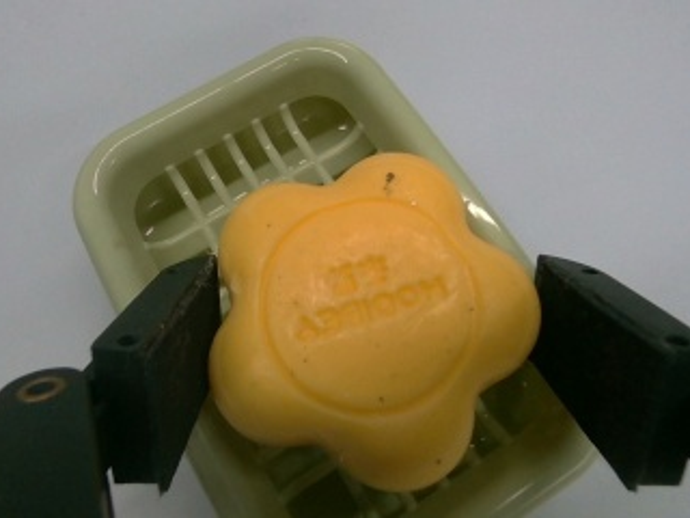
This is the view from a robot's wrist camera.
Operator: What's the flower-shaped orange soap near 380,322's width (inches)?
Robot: roughly 1.9 inches
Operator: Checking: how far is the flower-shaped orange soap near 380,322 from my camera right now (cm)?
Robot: Looks like 7.0 centimeters.
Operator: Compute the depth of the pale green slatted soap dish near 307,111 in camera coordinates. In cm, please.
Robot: That's 13.3 centimeters.
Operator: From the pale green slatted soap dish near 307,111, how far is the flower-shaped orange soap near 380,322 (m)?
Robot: Straight line: 0.083 meters.
